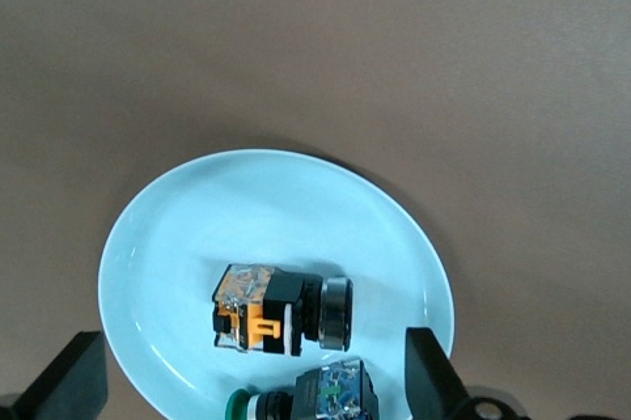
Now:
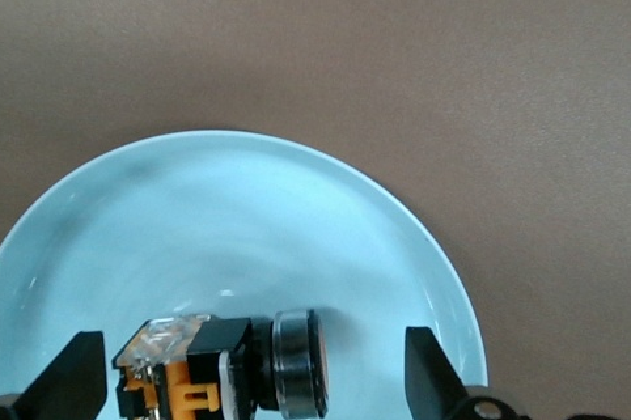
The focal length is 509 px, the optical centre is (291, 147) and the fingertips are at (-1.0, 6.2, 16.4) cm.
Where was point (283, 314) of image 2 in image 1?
[329, 278]
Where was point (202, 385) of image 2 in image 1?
[270, 320]
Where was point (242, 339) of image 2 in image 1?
[300, 295]
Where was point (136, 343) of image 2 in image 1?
[226, 284]
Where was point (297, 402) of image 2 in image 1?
[331, 340]
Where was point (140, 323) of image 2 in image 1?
[224, 267]
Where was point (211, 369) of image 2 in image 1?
[278, 313]
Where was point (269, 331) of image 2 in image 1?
[318, 290]
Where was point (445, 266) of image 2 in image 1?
[435, 260]
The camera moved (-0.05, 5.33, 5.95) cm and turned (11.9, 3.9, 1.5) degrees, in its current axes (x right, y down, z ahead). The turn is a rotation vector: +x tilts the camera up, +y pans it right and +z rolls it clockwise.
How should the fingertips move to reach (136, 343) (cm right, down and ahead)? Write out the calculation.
In image 1: (226, 284)
Lens distortion: small
Without the rotation = (226, 284) rotated by (-11.9, -3.9, -1.5) degrees = (189, 411)
Disparity in y = 411 − 343 = 68 px
Pixels from centre = 411 − 147 = 264 px
Depth = (focal length × move down − pixels from centre × move ahead) ÷ disparity = (509 × 5.33 − 264 × 5.95) ÷ 68 = (2712.97 − 1570.8) ÷ 68 = 1142.17 ÷ 68 = 16.8 cm
Right of the camera = (x − centre x) × depth ÷ focal length = (136 − 291) × 16.8 ÷ 509 = -5.1 cm
Down from the camera = (y − centre y) × depth ÷ focal length = (343 − 147) × 16.8 ÷ 509 = 6.5 cm
From the fingertips = (right, down, depth) − fingertips = (-5.1, 6.5, 16.8) − (-1.0, 6.2, 16.4) = (-4.1, 0.3, 0.4) cm
If I closed now, would that point be between the fingertips? maybe
